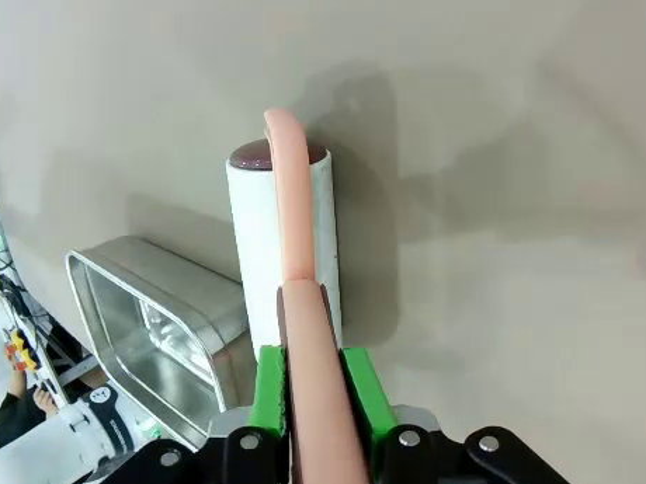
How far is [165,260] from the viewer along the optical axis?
34.0 cm

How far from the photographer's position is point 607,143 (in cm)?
14.4

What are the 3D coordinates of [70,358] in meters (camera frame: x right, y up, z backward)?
(-1.045, -0.480, -1.897)

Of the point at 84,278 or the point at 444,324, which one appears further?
the point at 84,278

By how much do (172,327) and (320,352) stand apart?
0.303 m

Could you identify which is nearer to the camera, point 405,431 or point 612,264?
point 405,431

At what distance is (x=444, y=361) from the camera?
0.225m

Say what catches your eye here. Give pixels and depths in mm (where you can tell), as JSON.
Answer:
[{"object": "table", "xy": [554, 111], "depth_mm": 152}, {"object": "pan", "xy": [148, 333], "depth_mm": 422}, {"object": "roller", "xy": [281, 250]}]

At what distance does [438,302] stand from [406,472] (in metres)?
0.128

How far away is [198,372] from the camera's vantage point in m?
0.388

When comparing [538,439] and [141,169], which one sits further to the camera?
[141,169]

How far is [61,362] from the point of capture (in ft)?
6.085

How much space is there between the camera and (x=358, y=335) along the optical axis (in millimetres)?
256

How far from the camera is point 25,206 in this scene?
1.919 feet

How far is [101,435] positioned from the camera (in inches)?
28.10

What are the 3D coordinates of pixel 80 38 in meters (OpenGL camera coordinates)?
(-0.183, 0.154, -0.334)

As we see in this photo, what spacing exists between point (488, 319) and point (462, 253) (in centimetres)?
3.0

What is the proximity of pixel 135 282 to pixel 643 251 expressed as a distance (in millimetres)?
273
